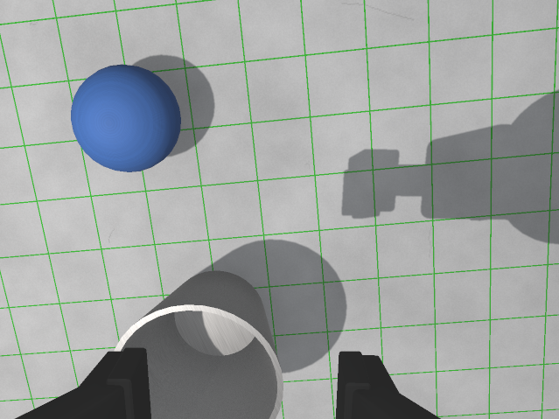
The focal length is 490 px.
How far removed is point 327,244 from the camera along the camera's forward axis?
306 millimetres

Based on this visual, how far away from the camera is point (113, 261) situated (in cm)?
31.1

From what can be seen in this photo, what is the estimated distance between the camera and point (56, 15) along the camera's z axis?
276mm

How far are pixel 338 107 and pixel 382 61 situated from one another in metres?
0.035

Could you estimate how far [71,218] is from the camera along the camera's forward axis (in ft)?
0.999

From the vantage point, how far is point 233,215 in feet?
0.991

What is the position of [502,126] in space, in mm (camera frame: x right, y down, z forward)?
(130, -48, 286)

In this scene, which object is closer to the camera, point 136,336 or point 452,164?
point 136,336

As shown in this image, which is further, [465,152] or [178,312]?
[178,312]

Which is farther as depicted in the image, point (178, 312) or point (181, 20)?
point (178, 312)

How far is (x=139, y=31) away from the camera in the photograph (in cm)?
27.7

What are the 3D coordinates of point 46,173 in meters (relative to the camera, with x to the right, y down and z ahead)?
(-0.144, -0.022, 0.298)

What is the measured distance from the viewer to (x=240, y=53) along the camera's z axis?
0.915 feet

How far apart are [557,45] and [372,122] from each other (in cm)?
10.9

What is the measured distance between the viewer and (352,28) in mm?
275

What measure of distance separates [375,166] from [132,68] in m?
0.148

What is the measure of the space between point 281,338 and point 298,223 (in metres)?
0.080
